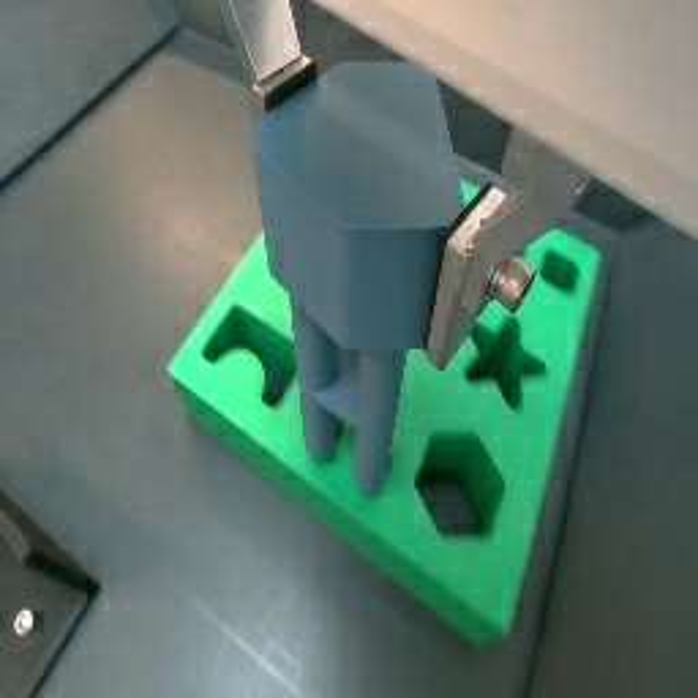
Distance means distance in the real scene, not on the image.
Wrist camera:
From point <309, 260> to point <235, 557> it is 19 centimeters.
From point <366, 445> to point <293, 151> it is 11 centimeters.
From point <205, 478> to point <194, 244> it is 17 centimeters.
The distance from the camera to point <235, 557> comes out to 27 centimeters.
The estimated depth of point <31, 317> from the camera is 35 centimeters.
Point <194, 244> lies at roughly 38 centimeters from the camera.
